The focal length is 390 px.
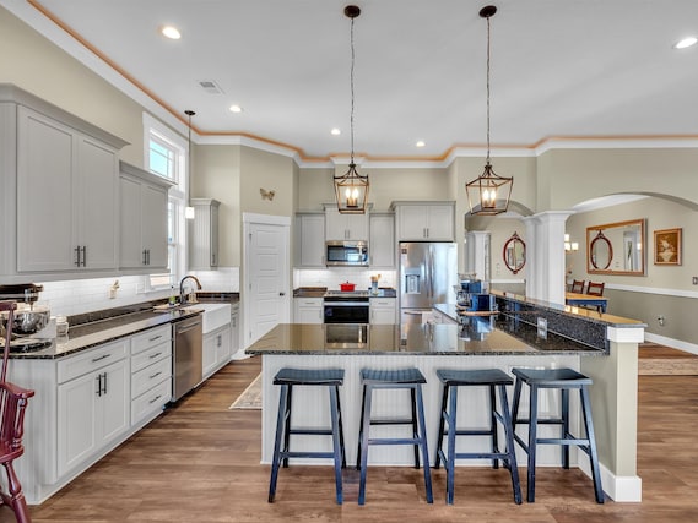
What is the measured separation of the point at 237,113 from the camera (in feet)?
15.8

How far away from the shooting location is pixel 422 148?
6084 mm

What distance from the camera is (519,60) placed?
3509mm

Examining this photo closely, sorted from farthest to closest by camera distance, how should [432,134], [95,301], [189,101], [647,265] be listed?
[647,265], [432,134], [189,101], [95,301]

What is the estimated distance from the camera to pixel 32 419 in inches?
90.0

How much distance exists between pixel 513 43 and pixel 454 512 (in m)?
3.53

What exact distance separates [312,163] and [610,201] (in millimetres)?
6071

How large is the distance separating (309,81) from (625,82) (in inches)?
126

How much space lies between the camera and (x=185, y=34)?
322cm

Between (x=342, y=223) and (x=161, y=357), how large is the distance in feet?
11.6

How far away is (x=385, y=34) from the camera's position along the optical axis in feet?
10.4

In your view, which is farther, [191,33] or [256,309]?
[256,309]

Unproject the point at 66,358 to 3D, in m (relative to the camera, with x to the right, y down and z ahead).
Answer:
(-1.67, 0.58, 2.35)

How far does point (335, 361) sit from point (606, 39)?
3.39 metres

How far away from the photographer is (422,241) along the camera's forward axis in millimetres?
5982

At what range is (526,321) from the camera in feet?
10.9

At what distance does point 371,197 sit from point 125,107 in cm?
371

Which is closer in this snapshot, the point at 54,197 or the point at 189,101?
the point at 54,197

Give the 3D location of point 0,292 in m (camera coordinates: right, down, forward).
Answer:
(-2.29, 0.20, 2.61)

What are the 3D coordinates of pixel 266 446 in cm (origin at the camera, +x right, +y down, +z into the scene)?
(-57, 129, 271)

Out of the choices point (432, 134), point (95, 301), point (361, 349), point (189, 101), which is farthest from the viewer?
point (432, 134)

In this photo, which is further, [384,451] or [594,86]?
[594,86]

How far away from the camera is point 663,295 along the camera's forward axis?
6.46 meters
